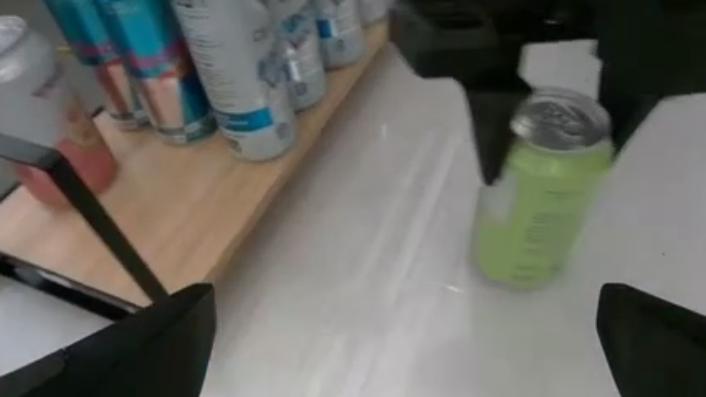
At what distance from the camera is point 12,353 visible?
363 millimetres

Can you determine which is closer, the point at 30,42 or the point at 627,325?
the point at 627,325

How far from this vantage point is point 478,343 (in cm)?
33.1

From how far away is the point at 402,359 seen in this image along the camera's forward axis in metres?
0.330

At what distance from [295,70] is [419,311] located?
0.200 metres

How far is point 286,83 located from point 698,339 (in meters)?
0.338

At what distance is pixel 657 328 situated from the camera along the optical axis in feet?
0.284

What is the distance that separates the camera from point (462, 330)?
1.111 ft

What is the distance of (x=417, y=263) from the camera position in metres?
0.378

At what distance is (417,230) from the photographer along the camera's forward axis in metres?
0.399

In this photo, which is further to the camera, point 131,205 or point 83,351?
point 131,205

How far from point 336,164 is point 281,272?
0.378ft

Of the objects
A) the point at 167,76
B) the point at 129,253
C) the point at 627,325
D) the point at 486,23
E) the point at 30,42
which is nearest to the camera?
the point at 627,325

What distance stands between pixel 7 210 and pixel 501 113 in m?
0.356

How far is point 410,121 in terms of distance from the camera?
0.487 m

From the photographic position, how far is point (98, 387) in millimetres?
67

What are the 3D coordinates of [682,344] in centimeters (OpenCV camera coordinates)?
(5.0, 2.2, 8.0)

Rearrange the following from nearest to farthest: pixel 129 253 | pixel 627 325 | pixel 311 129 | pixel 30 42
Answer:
pixel 627 325 < pixel 129 253 < pixel 30 42 < pixel 311 129

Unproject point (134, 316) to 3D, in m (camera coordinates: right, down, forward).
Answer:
(-0.036, 0.020, 0.088)

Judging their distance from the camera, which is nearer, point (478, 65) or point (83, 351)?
point (83, 351)

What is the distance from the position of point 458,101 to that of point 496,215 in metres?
0.213

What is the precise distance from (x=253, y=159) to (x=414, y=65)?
0.198 m

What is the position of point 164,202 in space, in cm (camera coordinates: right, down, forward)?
(-13.5, 0.3, 38.2)
